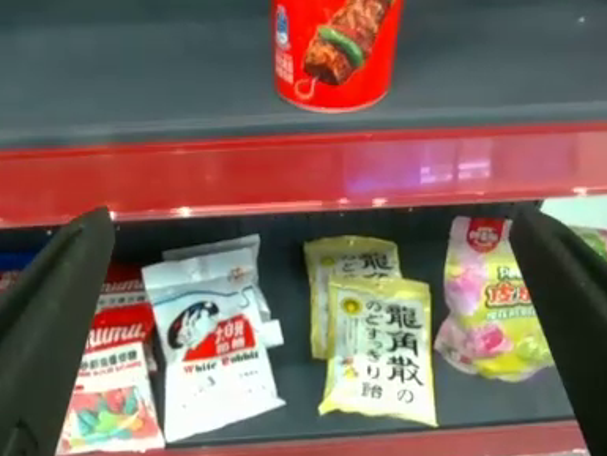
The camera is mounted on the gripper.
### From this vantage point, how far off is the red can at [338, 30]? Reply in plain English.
I'd estimate 249 mm.

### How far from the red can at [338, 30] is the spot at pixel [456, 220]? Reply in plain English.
That's roughly 352 mm.

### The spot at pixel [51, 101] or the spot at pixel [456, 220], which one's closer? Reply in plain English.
I'd say the spot at pixel [51, 101].

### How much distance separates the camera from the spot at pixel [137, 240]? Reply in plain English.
Roughly 726 mm from the viewpoint.

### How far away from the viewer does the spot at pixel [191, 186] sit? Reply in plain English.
It's roughly 268 mm from the lens.

